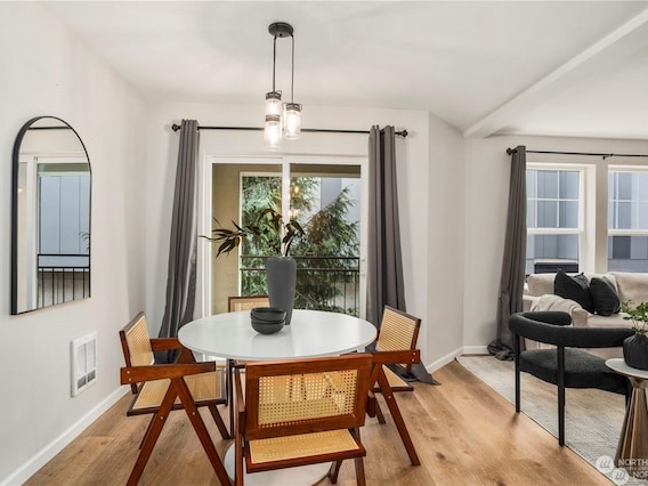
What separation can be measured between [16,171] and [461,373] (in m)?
3.64

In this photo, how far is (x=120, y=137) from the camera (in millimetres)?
3155

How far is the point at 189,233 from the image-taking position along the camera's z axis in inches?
141

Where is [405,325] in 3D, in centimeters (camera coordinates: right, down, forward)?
(47, 47, 243)

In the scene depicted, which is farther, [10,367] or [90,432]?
[90,432]

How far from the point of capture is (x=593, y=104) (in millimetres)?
3729

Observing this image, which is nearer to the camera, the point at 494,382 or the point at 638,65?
the point at 638,65

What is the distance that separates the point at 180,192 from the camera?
3578 millimetres

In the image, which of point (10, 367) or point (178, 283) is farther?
point (178, 283)

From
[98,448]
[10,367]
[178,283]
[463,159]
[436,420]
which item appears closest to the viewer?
[10,367]

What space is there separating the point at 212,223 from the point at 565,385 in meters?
3.01

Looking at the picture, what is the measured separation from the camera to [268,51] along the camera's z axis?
2.74 metres

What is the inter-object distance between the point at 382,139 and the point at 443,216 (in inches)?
38.8

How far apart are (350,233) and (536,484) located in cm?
244

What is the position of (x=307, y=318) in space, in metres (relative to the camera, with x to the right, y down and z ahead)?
(-0.10, 0.47, 2.61)

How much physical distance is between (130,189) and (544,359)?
3.21 metres

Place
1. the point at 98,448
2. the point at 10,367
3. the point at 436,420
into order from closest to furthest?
the point at 10,367
the point at 98,448
the point at 436,420

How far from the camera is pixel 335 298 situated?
402 cm

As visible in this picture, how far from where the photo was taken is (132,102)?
339 cm

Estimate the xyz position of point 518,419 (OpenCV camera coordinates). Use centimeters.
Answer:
(130, 118, 284)

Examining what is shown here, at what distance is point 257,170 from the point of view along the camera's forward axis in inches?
156

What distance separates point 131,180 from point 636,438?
3658mm

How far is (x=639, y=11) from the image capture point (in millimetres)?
2144
